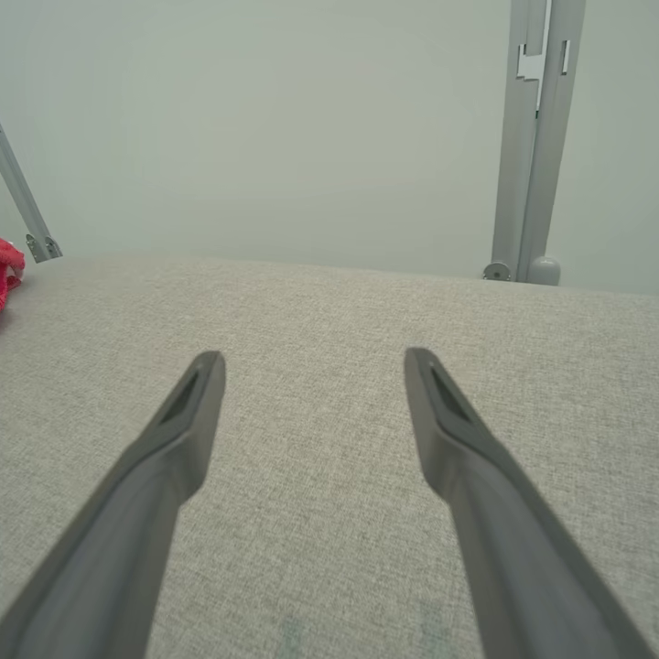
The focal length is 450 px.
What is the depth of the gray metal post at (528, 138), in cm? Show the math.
Real size ≈ 7.2 cm
Edges: (501, 136), (565, 142)
Apparent size = √((565 - 501)² + (142 - 136)²) = 64 px
Depth = focal length · real size / apparent size = 450 · 7.2 / 64 = 50.6 cm
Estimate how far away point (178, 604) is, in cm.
17.1
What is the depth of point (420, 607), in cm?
15.7
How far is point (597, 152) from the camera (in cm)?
51.9
